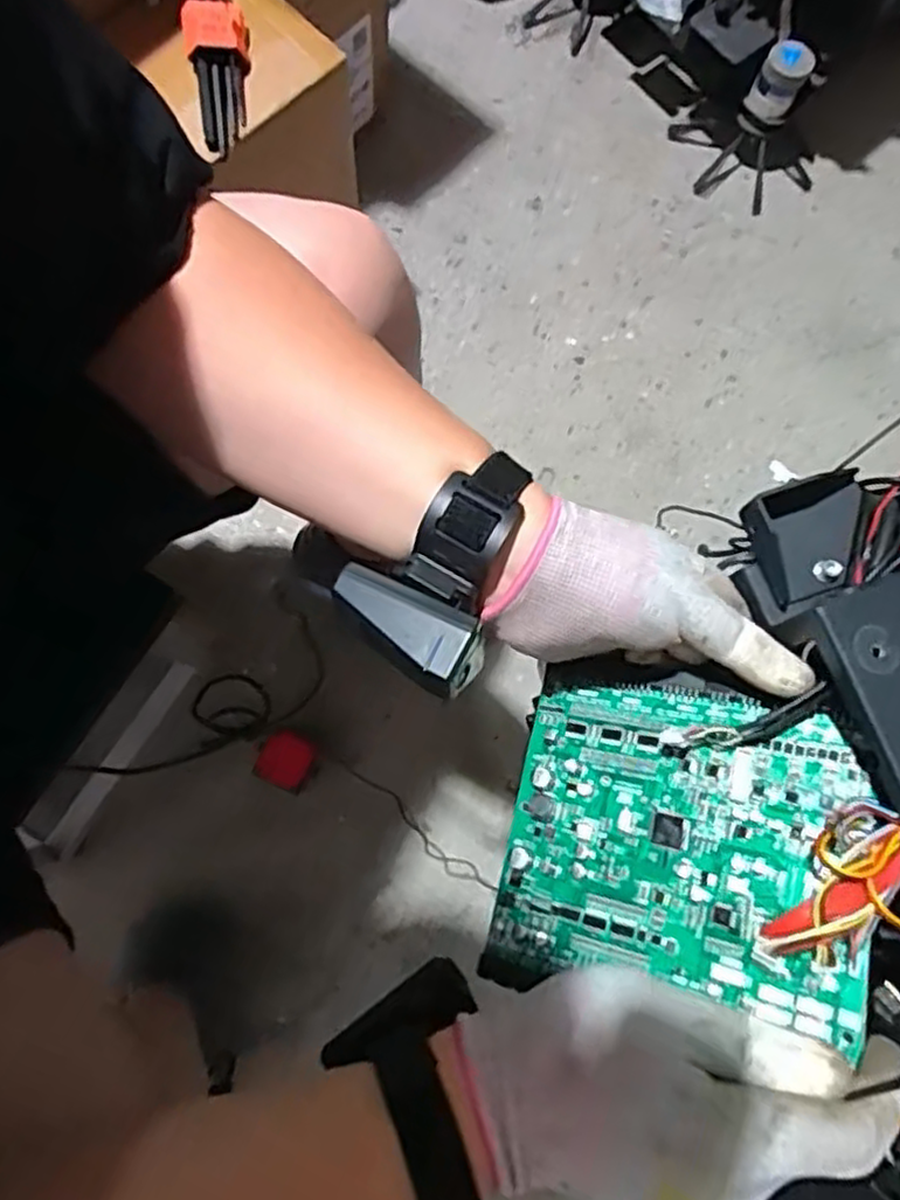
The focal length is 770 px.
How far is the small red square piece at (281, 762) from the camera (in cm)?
81.3
